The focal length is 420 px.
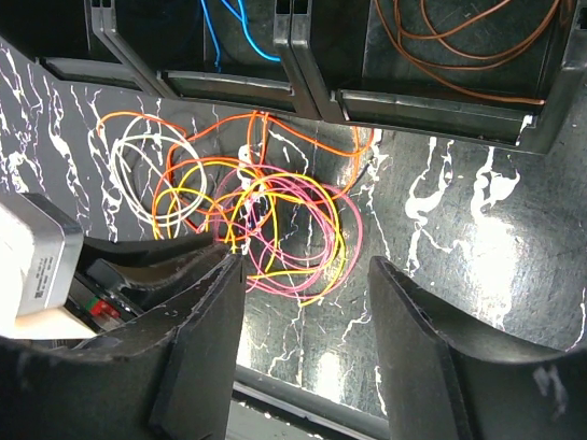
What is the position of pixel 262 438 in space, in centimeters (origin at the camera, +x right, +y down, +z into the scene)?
(-2.9, 20.5, 39.9)

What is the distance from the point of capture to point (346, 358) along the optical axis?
1.079 ft

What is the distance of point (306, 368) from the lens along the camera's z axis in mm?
351

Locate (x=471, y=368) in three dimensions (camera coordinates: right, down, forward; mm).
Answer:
(24, 20, 55)

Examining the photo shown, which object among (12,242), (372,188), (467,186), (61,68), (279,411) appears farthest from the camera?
(279,411)

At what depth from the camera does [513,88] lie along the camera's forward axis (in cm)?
21.7

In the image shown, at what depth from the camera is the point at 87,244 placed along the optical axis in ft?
0.79

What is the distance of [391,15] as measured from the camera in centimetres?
23.5

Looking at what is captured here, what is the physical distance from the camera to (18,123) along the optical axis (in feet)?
1.42

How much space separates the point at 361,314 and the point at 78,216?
0.991ft

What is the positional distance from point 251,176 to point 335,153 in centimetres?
7.2

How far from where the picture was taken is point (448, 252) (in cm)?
26.5

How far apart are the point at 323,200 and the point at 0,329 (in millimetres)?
193

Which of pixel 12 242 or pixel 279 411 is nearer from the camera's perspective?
pixel 12 242

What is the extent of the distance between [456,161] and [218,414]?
7.87 inches

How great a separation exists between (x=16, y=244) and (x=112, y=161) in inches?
8.98

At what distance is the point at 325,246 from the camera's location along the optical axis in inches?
12.07

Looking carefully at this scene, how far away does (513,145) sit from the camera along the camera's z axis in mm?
199

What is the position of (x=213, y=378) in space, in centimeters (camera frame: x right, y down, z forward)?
(-1.9, 3.8, 10.3)

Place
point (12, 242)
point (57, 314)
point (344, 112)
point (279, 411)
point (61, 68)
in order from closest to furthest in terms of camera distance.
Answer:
point (12, 242), point (57, 314), point (344, 112), point (61, 68), point (279, 411)

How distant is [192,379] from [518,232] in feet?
0.72

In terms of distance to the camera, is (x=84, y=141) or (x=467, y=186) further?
(x=84, y=141)
